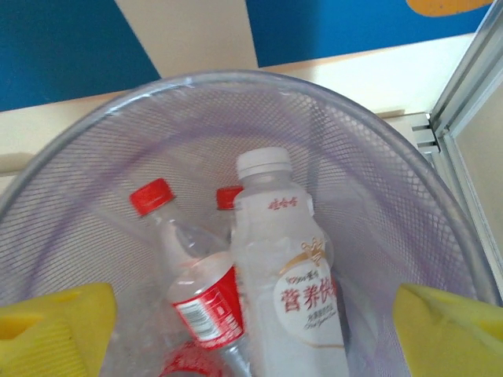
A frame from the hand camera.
Which vertical rule-of-thirds line is the bin at [72, 231] farther from: left or right?
(A) left
(B) right
Answer: B
Asked to hand over the left-hand one of the two as seen in the picture, which would you give, the red cap at [154, 194] or the white cap at [273, 159]?
(A) the red cap
(B) the white cap
Answer: A
From the camera's angle, does the white bottle at [292, 325] head right if it's pushed at the red cap at [154, 194]?
(A) no
(B) yes
Answer: A
Scanning upward from the bottom edge of the image, which of the white bottle at [292, 325] or the red cap at [154, 194] do you hit last?
(A) the red cap
(B) the white bottle
Answer: A
After a quarter turn clockwise of the image, which of the red cap at [154, 194] or the white bottle at [292, 325] lies closer to the right edge?
(A) the red cap
(B) the white bottle
Answer: A
To spot the bin at [72, 231] near the end of an edge-to-edge sweep of the photo, should the sweep begin at the right or left edge?
(A) left
(B) right
Answer: B
